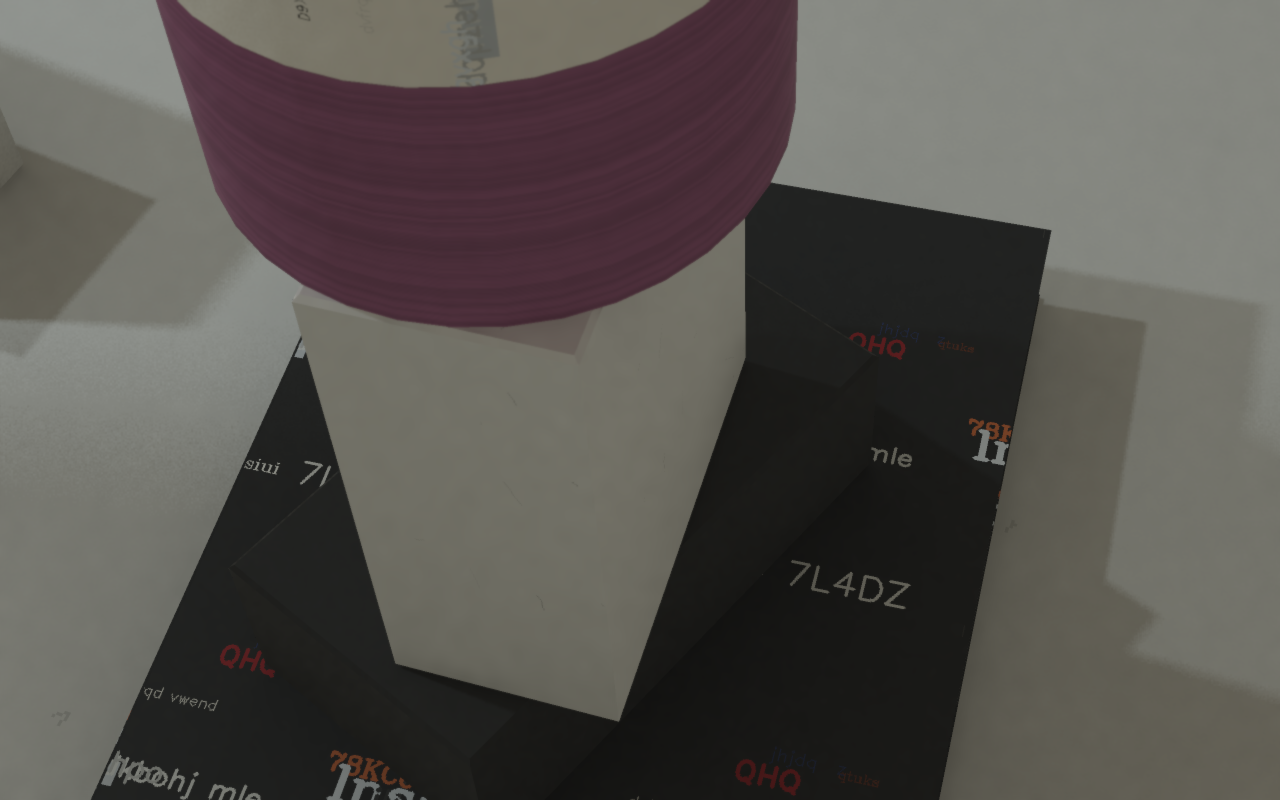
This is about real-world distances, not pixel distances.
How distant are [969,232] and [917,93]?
0.063m

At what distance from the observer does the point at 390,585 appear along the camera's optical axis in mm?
301

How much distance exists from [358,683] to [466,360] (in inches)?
3.75

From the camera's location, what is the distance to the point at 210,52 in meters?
0.223

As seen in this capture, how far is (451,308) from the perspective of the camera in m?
0.242

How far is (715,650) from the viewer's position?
1.179ft

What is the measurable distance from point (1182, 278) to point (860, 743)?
0.139m

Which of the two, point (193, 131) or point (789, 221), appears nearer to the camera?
point (789, 221)

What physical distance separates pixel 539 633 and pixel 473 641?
1.3 cm

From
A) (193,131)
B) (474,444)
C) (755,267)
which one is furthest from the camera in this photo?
(193,131)

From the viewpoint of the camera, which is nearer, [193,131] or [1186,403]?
[1186,403]

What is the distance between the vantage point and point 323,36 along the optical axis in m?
0.209

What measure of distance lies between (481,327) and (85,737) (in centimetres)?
17.3

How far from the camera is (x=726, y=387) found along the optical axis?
0.341m

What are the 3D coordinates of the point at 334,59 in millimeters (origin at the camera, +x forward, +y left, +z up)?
(211, 31, 35)

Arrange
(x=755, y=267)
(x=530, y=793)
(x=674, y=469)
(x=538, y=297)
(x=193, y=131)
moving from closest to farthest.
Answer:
1. (x=538, y=297)
2. (x=674, y=469)
3. (x=530, y=793)
4. (x=755, y=267)
5. (x=193, y=131)

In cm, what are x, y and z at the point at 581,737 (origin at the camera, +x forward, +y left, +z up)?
(34.1, 1.0, -5.5)

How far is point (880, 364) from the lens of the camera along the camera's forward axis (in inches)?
15.51

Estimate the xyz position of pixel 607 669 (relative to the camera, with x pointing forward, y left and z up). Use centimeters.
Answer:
(30.1, 0.5, -3.9)

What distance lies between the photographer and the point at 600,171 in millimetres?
227

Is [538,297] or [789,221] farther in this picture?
[789,221]

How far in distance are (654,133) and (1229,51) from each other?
10.97 inches

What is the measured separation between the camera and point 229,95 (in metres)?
0.227
